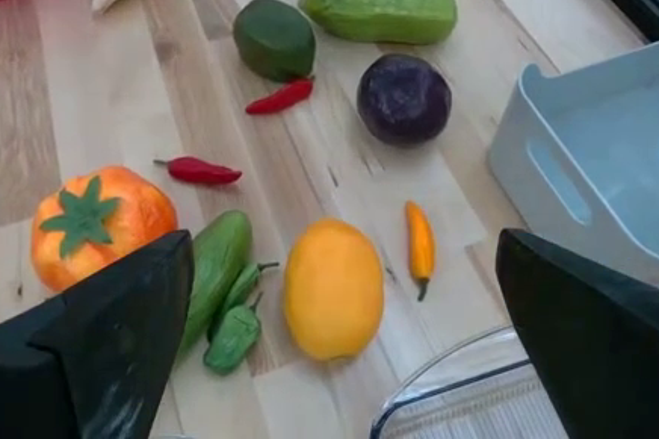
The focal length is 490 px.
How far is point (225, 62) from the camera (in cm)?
39.9
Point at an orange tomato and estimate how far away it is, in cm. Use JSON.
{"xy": [108, 214], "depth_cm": 26.4}
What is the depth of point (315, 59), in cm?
40.2
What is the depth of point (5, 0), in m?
0.431
